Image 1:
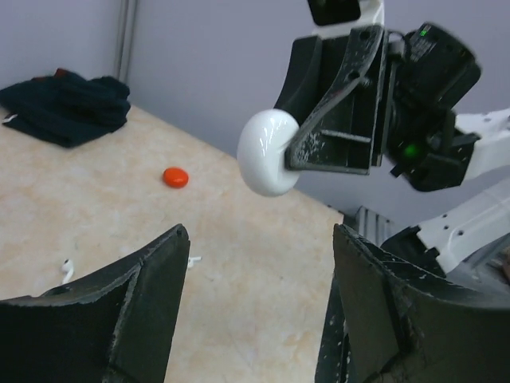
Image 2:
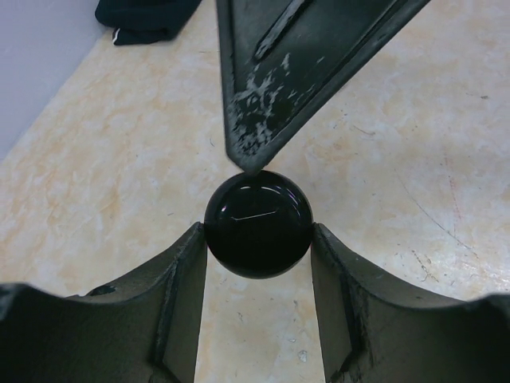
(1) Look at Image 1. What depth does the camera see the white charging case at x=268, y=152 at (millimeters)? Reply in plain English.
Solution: Judging by eye, the white charging case at x=268, y=152 is 159 millimetres from the camera.
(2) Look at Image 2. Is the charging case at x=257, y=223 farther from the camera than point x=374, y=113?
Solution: No.
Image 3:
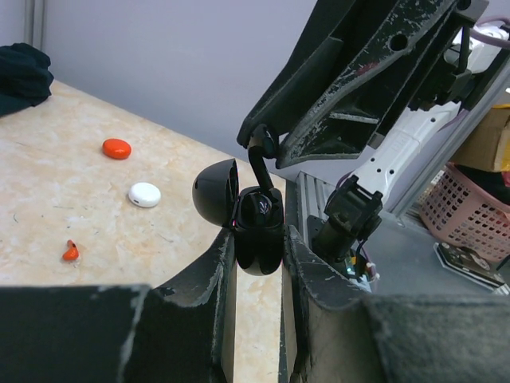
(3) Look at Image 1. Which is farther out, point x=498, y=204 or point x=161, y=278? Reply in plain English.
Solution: As for point x=498, y=204 and point x=161, y=278, the farther away is point x=498, y=204.
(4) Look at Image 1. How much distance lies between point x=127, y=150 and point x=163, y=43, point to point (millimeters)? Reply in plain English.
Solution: As the crow flies, point x=127, y=150 to point x=163, y=43 is 321 millimetres.
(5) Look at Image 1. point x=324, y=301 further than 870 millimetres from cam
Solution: No.
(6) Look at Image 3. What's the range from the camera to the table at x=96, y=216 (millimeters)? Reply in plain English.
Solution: Seen from the camera, the table at x=96, y=216 lies at a depth of 435 millimetres.
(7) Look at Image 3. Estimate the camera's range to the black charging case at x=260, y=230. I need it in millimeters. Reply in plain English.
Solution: From the lens, the black charging case at x=260, y=230 is about 121 millimetres away.
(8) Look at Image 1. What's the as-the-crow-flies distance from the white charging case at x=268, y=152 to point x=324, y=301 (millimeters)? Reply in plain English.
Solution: The real-world distance between the white charging case at x=268, y=152 and point x=324, y=301 is approximately 411 millimetres.
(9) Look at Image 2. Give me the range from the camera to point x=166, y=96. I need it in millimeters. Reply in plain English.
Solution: The z-distance from the camera to point x=166, y=96 is 454 millimetres.
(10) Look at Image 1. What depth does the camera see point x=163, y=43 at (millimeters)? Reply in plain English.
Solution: The camera's distance to point x=163, y=43 comes out to 773 millimetres.
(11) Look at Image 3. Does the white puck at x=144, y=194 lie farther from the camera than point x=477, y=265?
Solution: No.
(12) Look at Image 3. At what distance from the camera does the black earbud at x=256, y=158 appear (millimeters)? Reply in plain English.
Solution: From the lens, the black earbud at x=256, y=158 is about 133 millimetres away.
